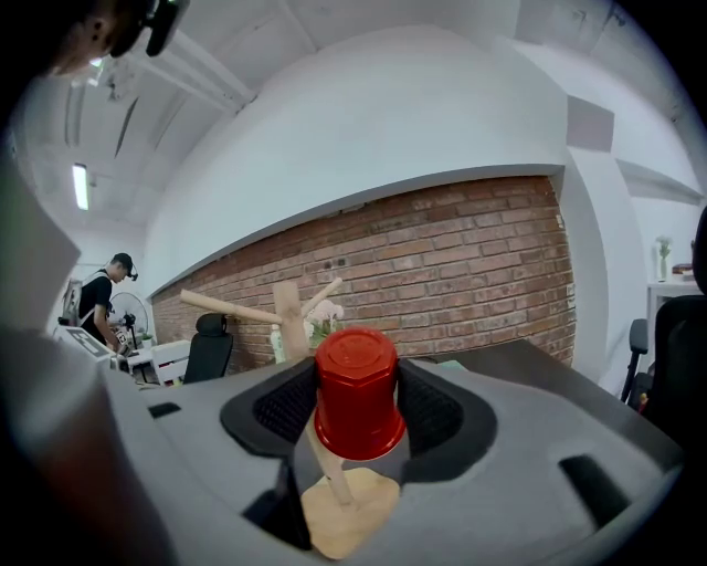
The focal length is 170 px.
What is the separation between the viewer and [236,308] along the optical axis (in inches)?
3.94

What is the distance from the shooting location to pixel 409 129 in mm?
513

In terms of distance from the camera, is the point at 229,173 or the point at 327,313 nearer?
the point at 327,313

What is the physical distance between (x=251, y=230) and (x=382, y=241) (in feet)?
2.21

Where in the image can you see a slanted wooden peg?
(328,464)

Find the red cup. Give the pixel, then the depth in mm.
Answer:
(356, 391), 88 mm

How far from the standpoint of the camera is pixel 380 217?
694 mm

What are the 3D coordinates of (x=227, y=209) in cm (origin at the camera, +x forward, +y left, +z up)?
(86.9, 81.1, 43.8)

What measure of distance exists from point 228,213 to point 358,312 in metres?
0.99

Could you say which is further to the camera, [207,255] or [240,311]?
[207,255]

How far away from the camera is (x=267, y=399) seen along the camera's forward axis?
0.06 metres

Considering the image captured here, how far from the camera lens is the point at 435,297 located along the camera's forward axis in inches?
24.29

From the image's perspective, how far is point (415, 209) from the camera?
0.65 meters

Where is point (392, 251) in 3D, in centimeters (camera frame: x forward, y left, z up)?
(67.7, -16.3, 11.0)

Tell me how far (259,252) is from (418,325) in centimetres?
95.5

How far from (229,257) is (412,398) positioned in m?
1.36

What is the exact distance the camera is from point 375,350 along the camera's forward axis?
101 millimetres

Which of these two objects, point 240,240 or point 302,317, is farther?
point 240,240

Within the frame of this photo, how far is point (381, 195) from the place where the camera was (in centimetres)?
62.1
